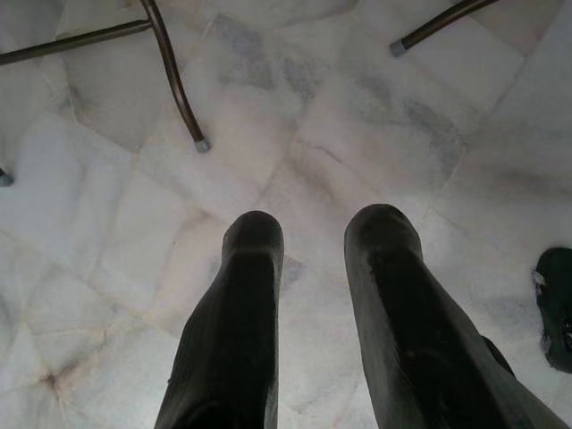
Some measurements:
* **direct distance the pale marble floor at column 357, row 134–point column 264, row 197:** 0.20 metres
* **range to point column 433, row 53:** 0.62 metres
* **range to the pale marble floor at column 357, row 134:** 0.64 metres
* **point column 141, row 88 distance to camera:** 0.72 metres
